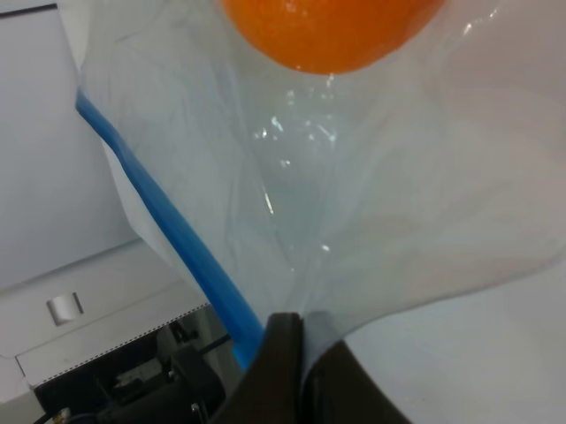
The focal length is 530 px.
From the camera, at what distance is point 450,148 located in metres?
0.19

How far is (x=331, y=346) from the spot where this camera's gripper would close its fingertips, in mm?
22

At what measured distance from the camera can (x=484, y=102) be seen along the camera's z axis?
171 mm

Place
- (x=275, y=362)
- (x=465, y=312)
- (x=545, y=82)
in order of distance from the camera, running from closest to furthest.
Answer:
(x=275, y=362), (x=545, y=82), (x=465, y=312)

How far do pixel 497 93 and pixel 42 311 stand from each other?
111.5 cm

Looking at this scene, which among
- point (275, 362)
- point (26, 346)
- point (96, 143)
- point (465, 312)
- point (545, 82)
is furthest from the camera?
point (26, 346)

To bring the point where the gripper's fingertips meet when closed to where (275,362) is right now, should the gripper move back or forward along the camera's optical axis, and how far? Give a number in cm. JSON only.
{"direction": "back", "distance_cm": 2.7}

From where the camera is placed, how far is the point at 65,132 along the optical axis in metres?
0.73

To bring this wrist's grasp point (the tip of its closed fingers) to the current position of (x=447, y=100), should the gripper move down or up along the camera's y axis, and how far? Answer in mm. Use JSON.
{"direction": "up", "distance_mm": 70}

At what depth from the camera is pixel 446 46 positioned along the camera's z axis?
6.93 inches

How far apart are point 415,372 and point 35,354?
1099mm

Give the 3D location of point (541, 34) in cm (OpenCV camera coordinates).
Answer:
(7.2, -5.0, 14.8)

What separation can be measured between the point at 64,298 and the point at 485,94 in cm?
108.8

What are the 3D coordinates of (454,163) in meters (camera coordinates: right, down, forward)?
(0.062, -0.018, 0.191)

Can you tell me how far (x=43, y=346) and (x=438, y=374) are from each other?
1095mm

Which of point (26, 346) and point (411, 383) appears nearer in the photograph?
point (411, 383)

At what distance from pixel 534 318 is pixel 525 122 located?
70 millimetres

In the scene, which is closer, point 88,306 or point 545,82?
point 545,82

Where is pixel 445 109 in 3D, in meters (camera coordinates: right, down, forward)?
(0.057, -0.037, 0.185)

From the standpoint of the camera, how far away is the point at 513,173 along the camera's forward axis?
172 mm

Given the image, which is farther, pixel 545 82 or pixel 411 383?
pixel 411 383

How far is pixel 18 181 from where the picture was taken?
2.429 ft

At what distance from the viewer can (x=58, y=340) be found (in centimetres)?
116.2

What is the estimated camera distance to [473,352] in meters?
0.22

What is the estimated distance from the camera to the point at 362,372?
3.57 inches

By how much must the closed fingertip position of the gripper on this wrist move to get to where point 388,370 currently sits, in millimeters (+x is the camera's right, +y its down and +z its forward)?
(52, 51, 161)

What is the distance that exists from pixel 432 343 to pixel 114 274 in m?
0.99
